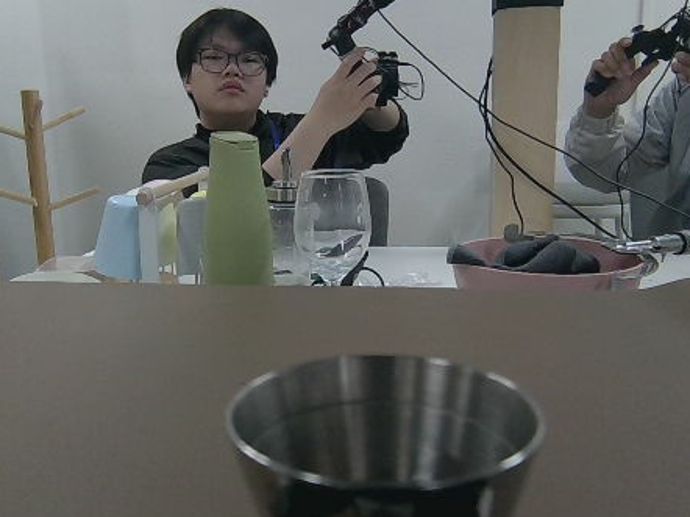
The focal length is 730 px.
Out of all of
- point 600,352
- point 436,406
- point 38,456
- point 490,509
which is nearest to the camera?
point 490,509

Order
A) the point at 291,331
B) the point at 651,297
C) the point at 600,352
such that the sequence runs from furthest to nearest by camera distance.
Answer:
the point at 651,297
the point at 291,331
the point at 600,352

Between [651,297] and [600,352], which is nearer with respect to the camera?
[600,352]

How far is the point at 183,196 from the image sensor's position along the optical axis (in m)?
0.928

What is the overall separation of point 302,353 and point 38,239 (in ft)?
2.166

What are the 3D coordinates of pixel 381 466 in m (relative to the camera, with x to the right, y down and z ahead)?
(0.007, 0.037, 0.132)

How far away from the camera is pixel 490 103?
3.939ft

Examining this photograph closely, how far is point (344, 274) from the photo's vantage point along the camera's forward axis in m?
0.725

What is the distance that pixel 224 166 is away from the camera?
68.4 cm

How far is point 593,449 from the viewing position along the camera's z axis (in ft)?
1.146

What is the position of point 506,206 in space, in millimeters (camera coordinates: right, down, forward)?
(262, -84, 1201)

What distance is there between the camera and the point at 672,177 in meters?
1.551

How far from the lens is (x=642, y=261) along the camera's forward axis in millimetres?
747

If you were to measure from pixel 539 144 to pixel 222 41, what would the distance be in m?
0.605

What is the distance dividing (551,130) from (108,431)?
0.970 m

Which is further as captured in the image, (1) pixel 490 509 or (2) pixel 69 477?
(2) pixel 69 477

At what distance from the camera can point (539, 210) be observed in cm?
118.8

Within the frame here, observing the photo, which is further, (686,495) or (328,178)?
(328,178)

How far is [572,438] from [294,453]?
0.267 meters

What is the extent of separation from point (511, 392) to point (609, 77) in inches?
50.87

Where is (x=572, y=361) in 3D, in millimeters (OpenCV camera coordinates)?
(140, 64, 461)

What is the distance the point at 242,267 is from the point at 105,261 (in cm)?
19.1

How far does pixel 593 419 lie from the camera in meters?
0.379
